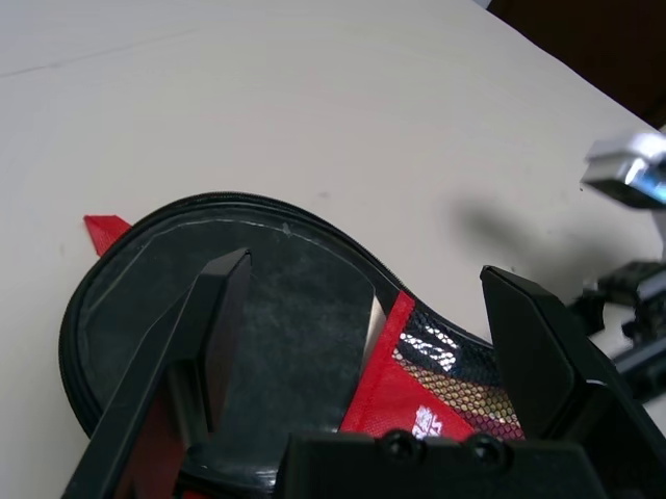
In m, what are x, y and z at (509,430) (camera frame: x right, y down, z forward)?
(0.107, 0.109, 0.248)

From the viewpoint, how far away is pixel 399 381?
253mm

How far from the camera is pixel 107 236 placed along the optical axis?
0.251m

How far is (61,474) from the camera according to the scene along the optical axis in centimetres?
19.1

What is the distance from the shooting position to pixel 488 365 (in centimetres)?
27.1

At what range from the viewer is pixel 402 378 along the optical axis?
254mm

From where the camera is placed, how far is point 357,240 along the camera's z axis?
1.005 ft

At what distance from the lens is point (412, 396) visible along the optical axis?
249 millimetres

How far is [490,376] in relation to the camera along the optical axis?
26.6 cm

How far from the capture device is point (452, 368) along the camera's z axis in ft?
0.870
